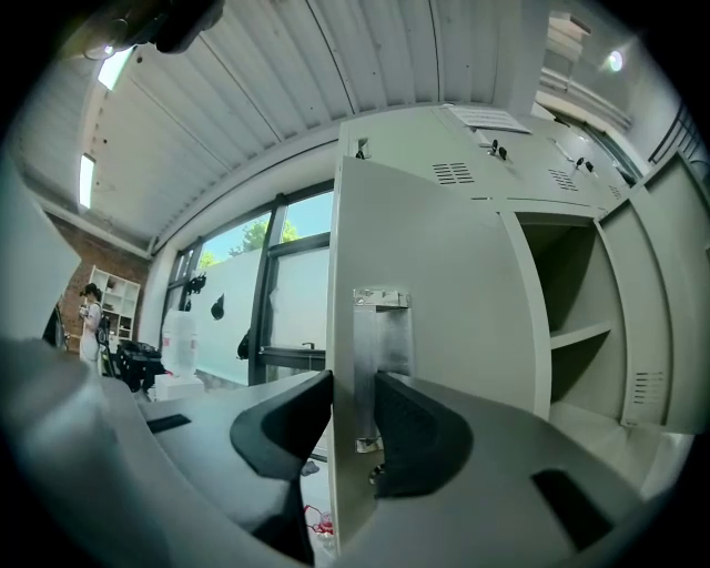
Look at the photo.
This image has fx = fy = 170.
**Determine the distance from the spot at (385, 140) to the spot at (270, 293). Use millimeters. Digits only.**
1226

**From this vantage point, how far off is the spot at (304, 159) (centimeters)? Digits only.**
118.6

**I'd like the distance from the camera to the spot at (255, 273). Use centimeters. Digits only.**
137.7

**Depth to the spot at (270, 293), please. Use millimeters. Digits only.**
1228

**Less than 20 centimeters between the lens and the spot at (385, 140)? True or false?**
false

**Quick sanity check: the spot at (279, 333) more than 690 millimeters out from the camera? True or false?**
true

